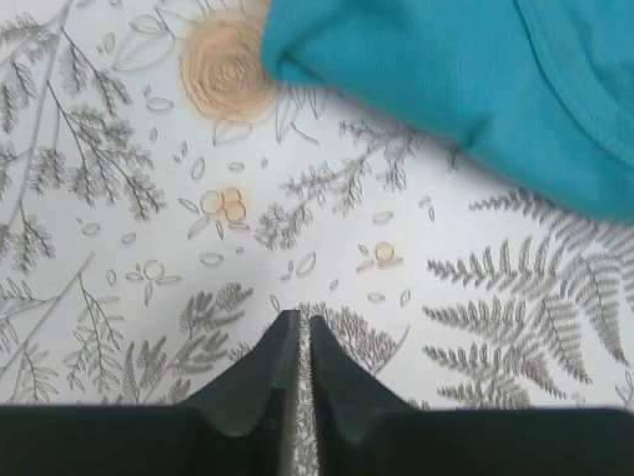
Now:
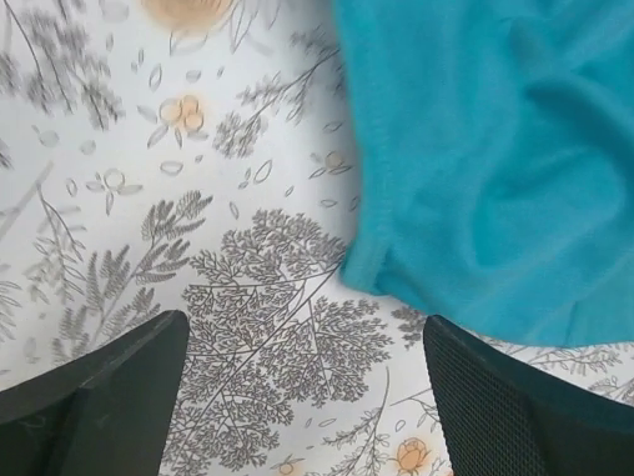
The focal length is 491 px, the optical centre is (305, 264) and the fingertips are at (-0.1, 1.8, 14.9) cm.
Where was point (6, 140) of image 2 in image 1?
[51, 231]
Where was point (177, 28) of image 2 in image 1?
[221, 120]
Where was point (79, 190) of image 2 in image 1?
[118, 281]
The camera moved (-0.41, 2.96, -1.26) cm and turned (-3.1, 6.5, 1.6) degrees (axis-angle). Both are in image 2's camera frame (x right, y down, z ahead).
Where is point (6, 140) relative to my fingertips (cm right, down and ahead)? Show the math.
Match in image 1: (51, 231)
Lens distortion: small
Without the rotation = (51, 231) rotated by (3.1, -6.5, -1.6) degrees = (-27, 209)
Shift in y = 209 - 140 = 69 px
Pixels from centre = 209 - 264 = -55 px
Depth = (focal length · move down - pixels from centre · move ahead) / shift = (491 · 2.96 - (-55) · (-1.26)) / 69 = (1453.36 - 69.3) / 69 = 1384.06 / 69 = 20.1 cm
Right of the camera = (x - centre x) · depth / focal length = (6 - 305) · 20.1 / 491 = -12.2 cm
Down from the camera = (y - centre y) · depth / focal length = (140 - 264) · 20.1 / 491 = -5.1 cm
From the fingertips = (right, down, depth) - fingertips = (-12.2, -5.1, 20.1) - (-0.1, 1.8, 14.9) = (-12.1, -6.9, 5.2) cm
Between the fingers? no
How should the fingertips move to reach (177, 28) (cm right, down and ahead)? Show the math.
Match in image 1: (221, 120)
Lens distortion: small
Without the rotation = (221, 120) rotated by (3.1, -6.5, -1.6) degrees = (156, 90)
Shift in y = 90 - 28 = 62 px
Pixels from centre = 90 - 264 = -174 px
Depth = (focal length · move down - pixels from centre · move ahead) / shift = (491 · 2.96 - (-174) · (-1.26)) / 62 = (1453.36 - 219.24) / 62 = 1234.12 / 62 = 19.9 cm
Right of the camera = (x - centre x) · depth / focal length = (177 - 305) · 19.9 / 491 = -5.2 cm
Down from the camera = (y - centre y) · depth / focal length = (28 - 264) · 19.9 / 491 = -9.6 cm
From the fingertips = (right, down, depth) - fingertips = (-5.2, -9.6, 19.9) - (-0.1, 1.8, 14.9) = (-5.1, -11.4, 5.0) cm
Between the fingers? no
